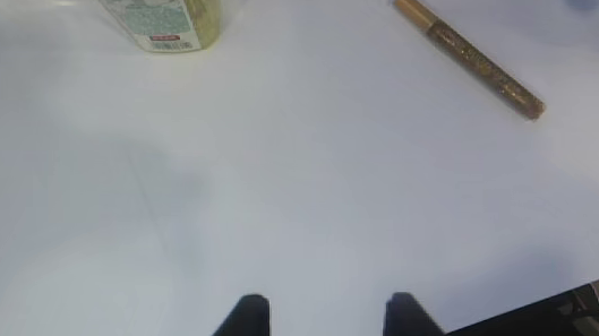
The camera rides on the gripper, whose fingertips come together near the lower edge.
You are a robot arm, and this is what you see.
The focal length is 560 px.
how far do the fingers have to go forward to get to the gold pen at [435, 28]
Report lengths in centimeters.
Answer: 29.8
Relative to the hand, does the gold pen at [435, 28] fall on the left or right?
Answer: right
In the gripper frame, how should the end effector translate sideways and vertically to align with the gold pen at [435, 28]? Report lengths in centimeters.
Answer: right by 7.8 / up by 3.6
